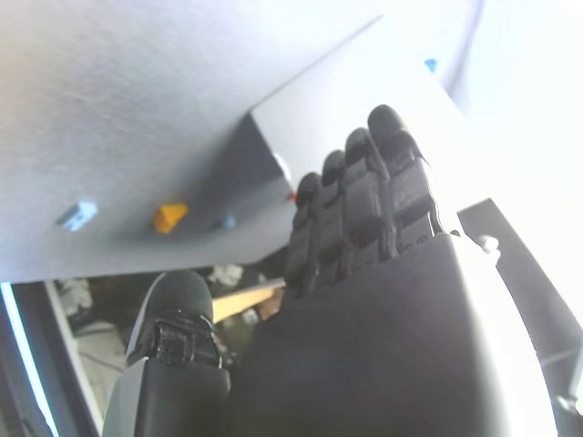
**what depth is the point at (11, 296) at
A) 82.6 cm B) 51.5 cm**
B) 51.5 cm

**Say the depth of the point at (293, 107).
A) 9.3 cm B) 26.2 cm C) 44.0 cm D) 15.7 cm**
B) 26.2 cm

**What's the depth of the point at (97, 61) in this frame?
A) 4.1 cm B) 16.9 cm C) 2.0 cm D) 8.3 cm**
B) 16.9 cm

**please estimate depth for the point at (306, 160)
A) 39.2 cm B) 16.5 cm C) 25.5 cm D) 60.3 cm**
C) 25.5 cm

